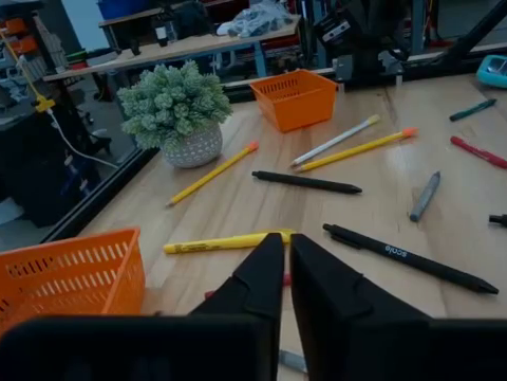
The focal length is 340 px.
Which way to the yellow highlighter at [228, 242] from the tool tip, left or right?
Left, that's it.

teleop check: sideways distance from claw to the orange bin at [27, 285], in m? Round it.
Around 0.22 meters left.

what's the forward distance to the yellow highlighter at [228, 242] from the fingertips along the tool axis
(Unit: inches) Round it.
Around 8 inches to go.

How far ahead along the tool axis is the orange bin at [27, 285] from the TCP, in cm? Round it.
Roughly 17 centimeters.

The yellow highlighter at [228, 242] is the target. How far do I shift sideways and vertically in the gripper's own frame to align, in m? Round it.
Shift 0.04 meters left and 0.10 meters down.

